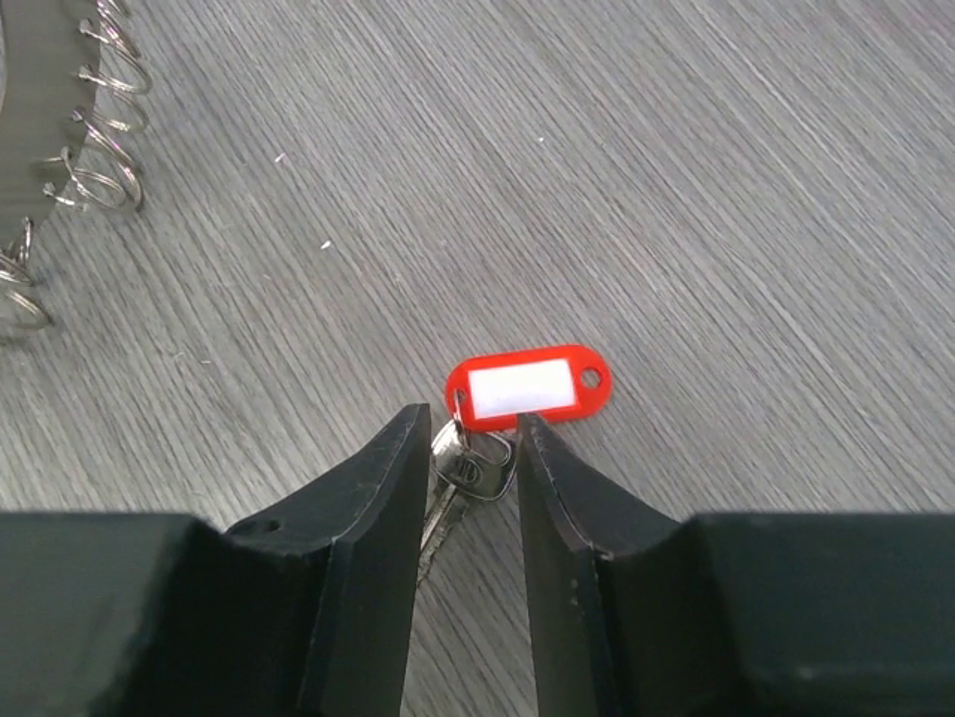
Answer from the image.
Looking down the gripper's axis, how far ahead of the tips is the red key?
Answer: 0.019 metres
Is it a move to the right to line the TCP up with the red key?
A: Yes B: No
Answer: A
